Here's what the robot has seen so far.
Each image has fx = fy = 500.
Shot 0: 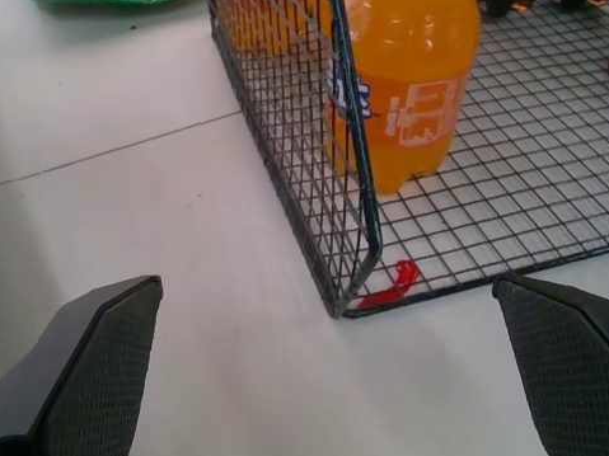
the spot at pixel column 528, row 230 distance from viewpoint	23.9 centimeters
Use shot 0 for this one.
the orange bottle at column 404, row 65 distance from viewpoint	20.2 centimeters
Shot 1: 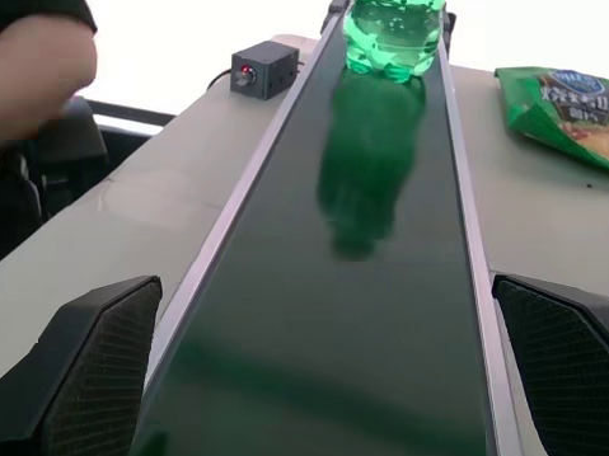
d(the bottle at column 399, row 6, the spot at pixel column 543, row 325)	26.0 centimeters
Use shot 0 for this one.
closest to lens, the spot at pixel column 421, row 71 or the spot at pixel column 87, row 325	The spot at pixel column 87, row 325
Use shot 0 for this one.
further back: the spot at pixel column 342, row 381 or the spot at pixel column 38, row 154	The spot at pixel column 38, row 154
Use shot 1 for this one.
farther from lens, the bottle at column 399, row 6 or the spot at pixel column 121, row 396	The bottle at column 399, row 6
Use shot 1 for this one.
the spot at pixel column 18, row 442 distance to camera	5.3 centimeters
